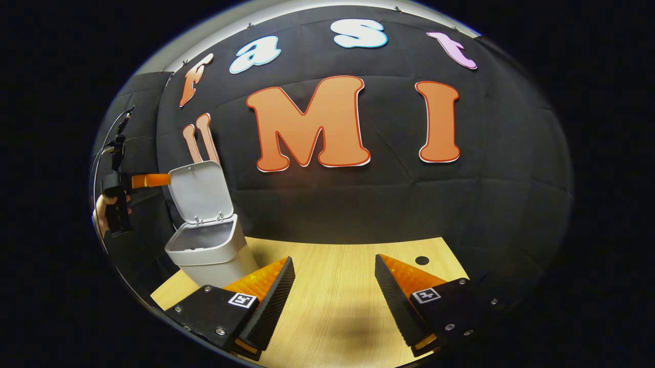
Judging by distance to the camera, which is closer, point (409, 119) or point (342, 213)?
point (409, 119)

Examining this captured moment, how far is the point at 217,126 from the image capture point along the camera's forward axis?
1.682ft

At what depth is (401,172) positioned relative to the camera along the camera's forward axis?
0.50 meters

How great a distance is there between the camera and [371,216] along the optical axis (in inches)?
23.00

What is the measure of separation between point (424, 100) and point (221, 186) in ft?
2.31

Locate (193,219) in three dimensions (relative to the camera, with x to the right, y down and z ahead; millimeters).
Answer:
(-465, 122, 422)

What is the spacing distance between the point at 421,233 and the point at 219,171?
2.595 ft

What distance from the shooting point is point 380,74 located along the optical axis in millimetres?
373

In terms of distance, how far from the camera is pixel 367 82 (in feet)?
1.28

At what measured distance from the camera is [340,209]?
23.20 inches

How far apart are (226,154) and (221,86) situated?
34.3 centimetres

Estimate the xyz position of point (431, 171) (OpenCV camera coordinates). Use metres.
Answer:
(0.349, -0.065, 0.483)

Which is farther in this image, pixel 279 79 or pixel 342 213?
pixel 342 213

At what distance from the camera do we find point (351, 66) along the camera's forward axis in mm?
371

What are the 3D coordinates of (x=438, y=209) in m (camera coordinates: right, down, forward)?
(0.431, 0.095, 0.541)

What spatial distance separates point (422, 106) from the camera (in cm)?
39.9

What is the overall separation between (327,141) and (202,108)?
593 millimetres

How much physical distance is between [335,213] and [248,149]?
0.42 metres

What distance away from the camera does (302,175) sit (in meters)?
0.55

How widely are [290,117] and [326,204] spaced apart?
0.36m
